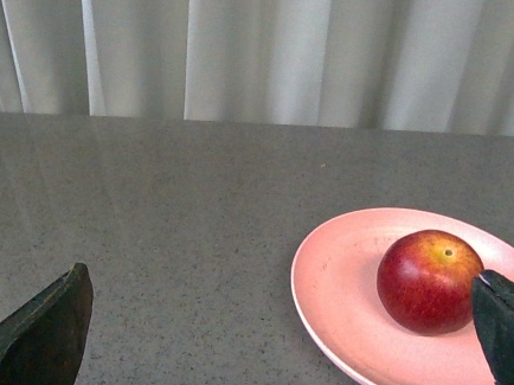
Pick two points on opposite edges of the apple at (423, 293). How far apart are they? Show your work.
Physical size ≈ 8.1 cm
Edges: (414, 331), (440, 231)
Apparent size = √((440 - 414)² + (331 - 231)²) = 103 px
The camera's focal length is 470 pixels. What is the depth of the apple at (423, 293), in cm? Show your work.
Depth = focal length · physical size / apparent size = 470 · 8.1 / 103 = 37.0 cm
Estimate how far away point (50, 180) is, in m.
0.600
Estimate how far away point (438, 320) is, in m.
0.354
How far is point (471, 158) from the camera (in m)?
0.650
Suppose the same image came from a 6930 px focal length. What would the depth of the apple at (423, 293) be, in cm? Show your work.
Depth = focal length · physical size / apparent size = 6930 · 8.1 / 103 = 545.0 cm
